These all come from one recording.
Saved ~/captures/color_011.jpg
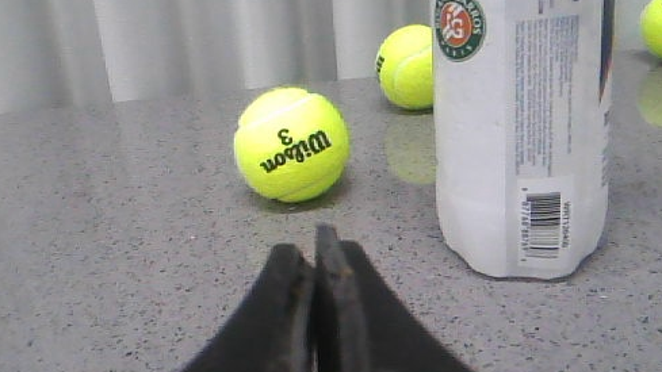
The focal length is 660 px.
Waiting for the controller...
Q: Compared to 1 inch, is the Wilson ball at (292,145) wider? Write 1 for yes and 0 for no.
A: 1
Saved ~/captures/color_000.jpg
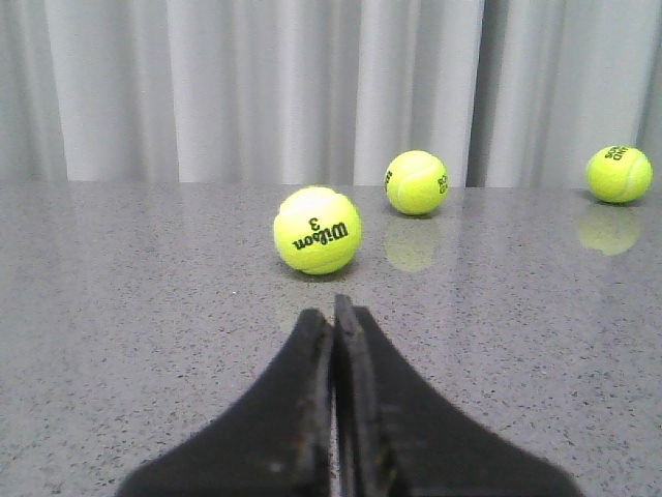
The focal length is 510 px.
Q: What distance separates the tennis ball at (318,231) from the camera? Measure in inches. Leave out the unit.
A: 14.4
